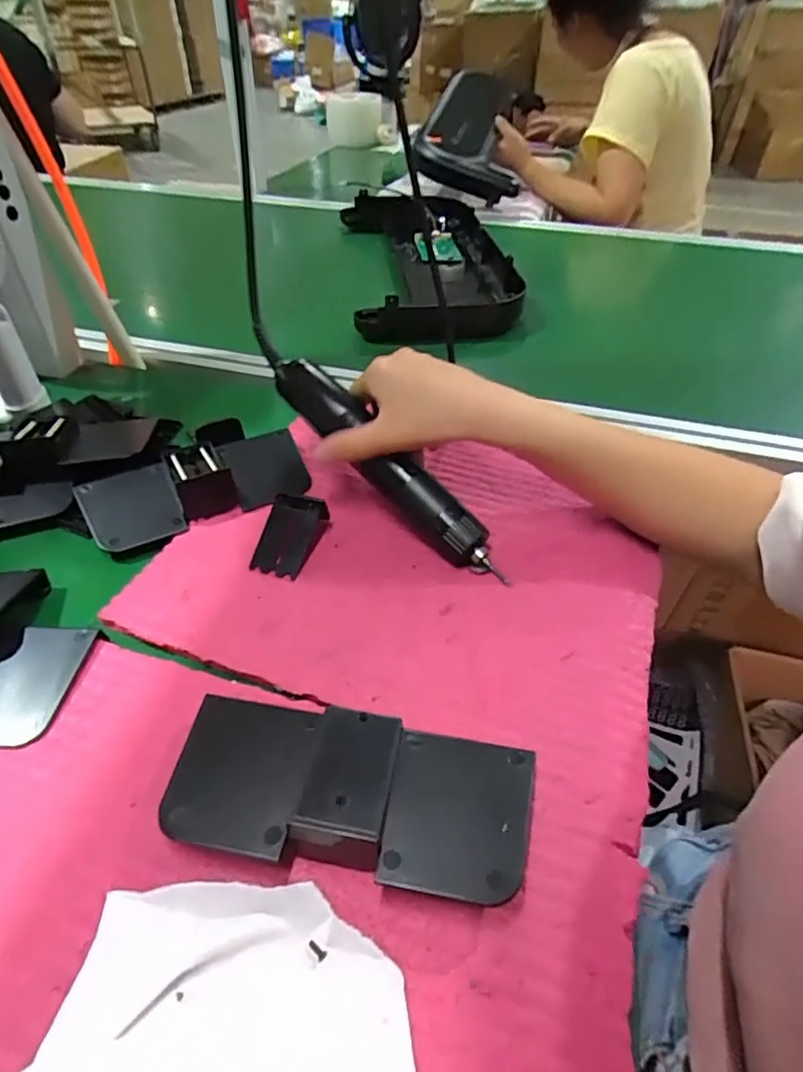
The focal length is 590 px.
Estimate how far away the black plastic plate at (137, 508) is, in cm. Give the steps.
Opposite edges: (85, 524), (179, 496)
True size ≈ 7.1 cm
Apparent size = √((179 − 85)² + (524 − 496)²) = 98 px
Distance = focal length × true size ÷ apparent size = 590 × 7.1 ÷ 98 = 42.7 cm
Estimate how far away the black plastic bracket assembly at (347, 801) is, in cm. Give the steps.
Opposite edges: (178, 758), (530, 832)
True size ≈ 16.7 cm
Apparent size = √((530 − 178)² + (832 − 758)²) = 360 px
Distance = focal length × true size ÷ apparent size = 590 × 16.7 ÷ 360 = 27.4 cm
